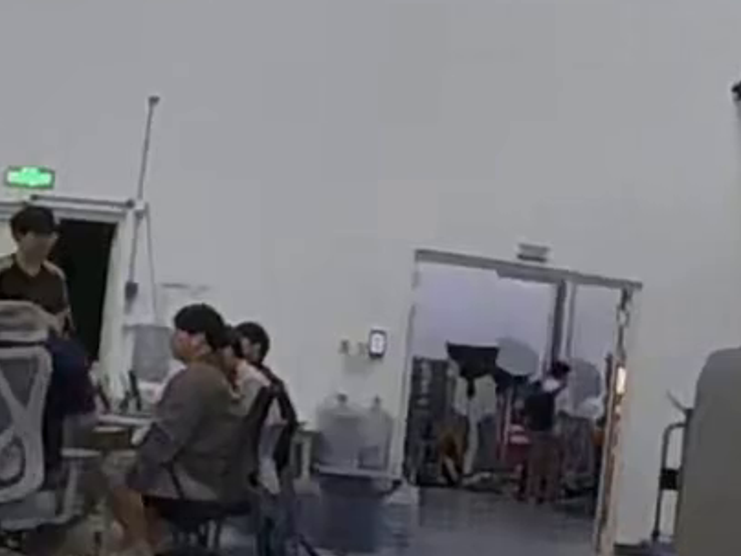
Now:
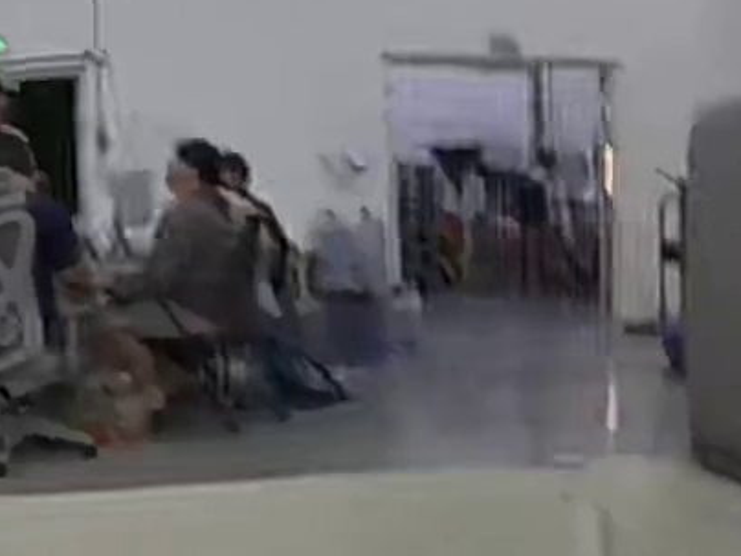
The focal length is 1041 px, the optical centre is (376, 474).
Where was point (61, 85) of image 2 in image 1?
[100, 230]
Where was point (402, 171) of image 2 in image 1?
[418, 366]
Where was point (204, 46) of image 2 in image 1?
[241, 214]
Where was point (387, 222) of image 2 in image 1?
[396, 415]
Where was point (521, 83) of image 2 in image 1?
[545, 293]
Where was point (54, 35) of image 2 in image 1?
[100, 180]
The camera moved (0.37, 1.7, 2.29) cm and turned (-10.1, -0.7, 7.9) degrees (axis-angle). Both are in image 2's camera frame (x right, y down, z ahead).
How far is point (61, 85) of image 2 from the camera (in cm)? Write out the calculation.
In image 1: (100, 230)
Lens distortion: too large to triangulate
Estimated depth ≈ 661.3 cm
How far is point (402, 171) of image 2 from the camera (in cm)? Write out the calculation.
In image 1: (418, 366)
Lens distortion: too large to triangulate
Estimated depth ≈ 736.4 cm
